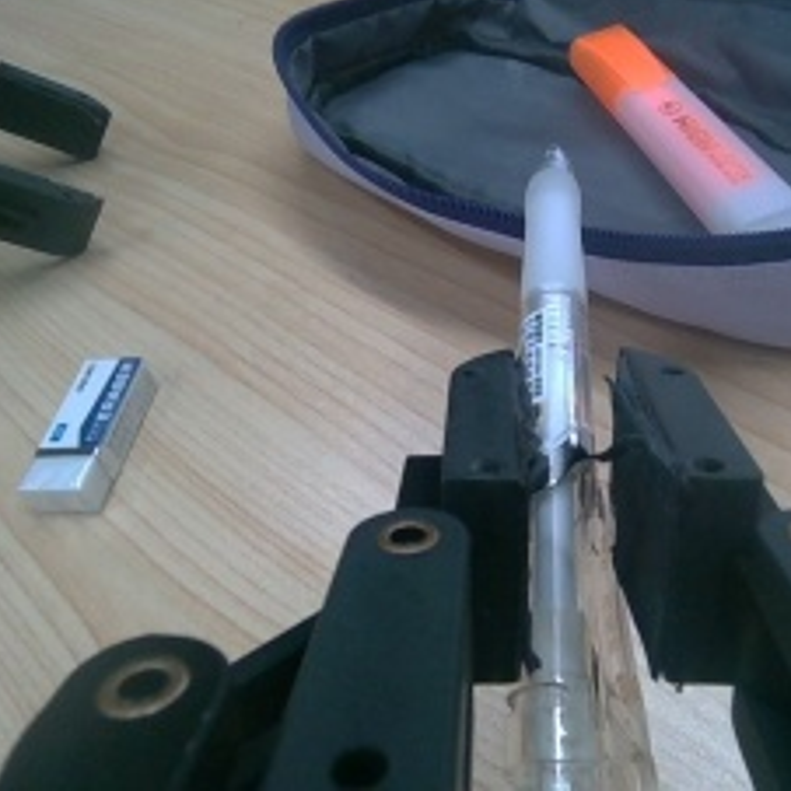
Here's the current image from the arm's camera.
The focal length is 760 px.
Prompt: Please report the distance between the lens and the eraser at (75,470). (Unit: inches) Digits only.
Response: 7.3

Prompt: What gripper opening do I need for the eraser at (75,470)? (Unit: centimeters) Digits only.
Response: 2.1

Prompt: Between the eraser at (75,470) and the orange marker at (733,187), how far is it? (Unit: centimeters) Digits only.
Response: 18.9

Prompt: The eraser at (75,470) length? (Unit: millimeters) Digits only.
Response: 44

